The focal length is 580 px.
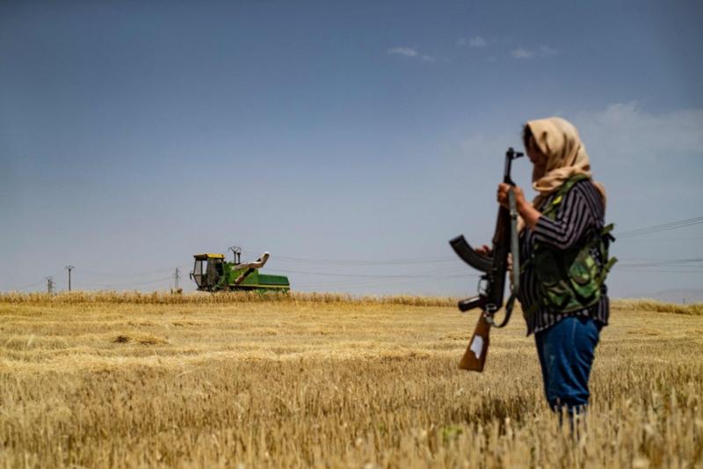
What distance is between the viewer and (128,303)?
24.4m

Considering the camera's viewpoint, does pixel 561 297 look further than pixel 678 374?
No

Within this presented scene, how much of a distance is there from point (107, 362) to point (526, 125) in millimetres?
7427

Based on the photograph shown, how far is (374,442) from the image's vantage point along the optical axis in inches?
134

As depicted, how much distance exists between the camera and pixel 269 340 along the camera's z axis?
13125 millimetres

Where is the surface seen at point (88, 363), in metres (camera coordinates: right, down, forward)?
(-3.89, 1.91, 8.55)

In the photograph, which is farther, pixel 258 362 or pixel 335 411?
pixel 258 362

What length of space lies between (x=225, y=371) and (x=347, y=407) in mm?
3349

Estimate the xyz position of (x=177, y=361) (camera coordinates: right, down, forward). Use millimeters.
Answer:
(-2725, 1987, 9078)

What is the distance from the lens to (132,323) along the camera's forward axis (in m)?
16.2

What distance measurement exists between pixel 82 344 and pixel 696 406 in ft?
36.8

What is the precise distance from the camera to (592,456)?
7.93 feet

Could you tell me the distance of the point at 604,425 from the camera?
10.4ft

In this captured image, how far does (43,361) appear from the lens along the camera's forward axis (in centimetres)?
908

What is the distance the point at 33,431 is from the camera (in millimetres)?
4262

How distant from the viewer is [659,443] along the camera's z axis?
2.54 m

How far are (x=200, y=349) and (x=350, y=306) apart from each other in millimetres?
16165

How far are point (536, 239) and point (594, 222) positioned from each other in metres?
0.31

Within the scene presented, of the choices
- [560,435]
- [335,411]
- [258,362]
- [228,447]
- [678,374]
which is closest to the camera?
[560,435]

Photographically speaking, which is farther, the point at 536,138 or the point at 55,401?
the point at 55,401

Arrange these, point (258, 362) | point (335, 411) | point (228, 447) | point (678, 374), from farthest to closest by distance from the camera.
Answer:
point (258, 362), point (678, 374), point (335, 411), point (228, 447)

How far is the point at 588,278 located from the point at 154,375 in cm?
614

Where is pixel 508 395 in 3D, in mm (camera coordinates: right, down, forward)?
(1395, 1430, 5141)
